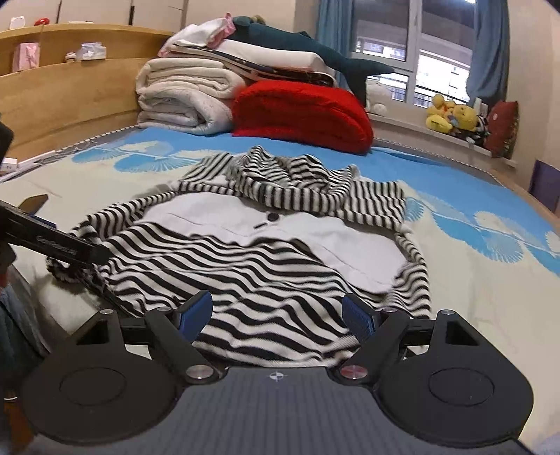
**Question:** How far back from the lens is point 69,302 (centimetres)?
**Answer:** Looks like 22.0 cm.

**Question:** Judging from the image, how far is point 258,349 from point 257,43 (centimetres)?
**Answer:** roughly 134.2 cm

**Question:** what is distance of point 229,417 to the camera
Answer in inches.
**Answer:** About 1.7 in from the camera.

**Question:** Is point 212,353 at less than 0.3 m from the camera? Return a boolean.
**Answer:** true

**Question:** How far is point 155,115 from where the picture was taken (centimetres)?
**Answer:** I'd estimate 113.5 cm.

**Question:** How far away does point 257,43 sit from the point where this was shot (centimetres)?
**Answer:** Somewhere near 103.2 cm.

